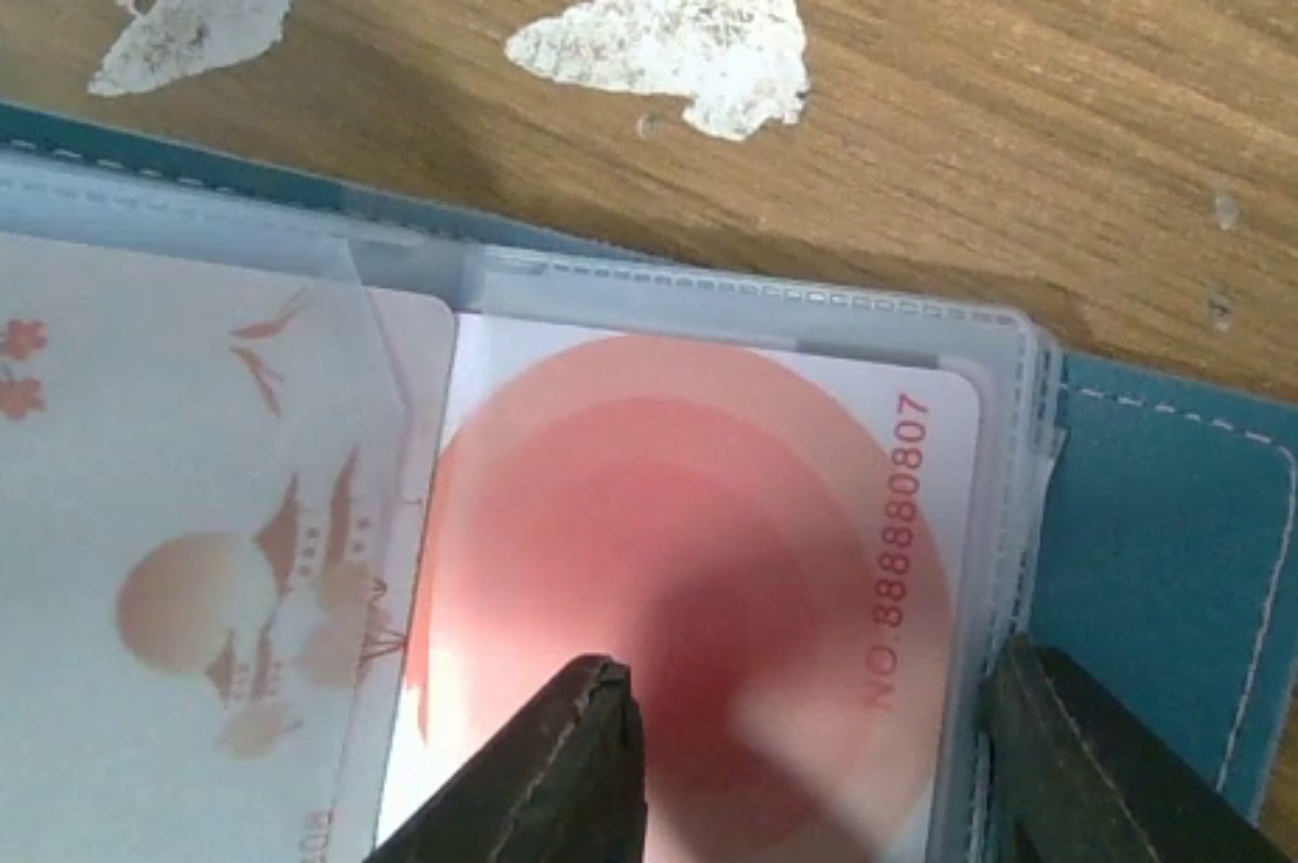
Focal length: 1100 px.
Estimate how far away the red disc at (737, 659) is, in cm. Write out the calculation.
Real size ≈ 5.3 cm
Edge pixels: (457, 429), (912, 803)
Apparent size = √((912 − 457)² + (803 − 429)²) = 589 px
Depth = focal length × real size / apparent size = 1100 × 5.3 / 589 = 9.9 cm
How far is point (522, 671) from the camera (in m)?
0.101
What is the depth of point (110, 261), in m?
0.083
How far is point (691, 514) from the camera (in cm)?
9.6
